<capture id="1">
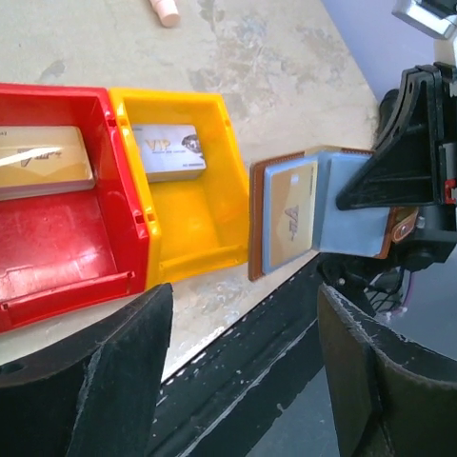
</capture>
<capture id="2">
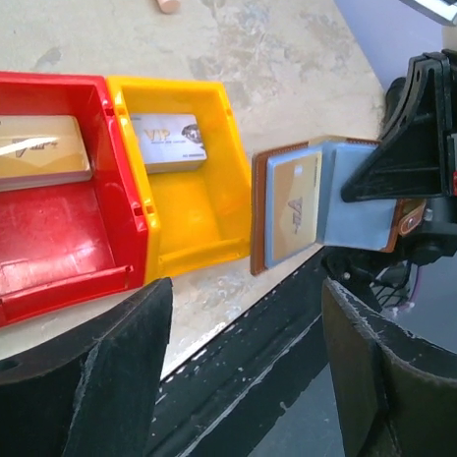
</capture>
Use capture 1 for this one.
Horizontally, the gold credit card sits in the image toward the left.
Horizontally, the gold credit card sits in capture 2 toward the left.
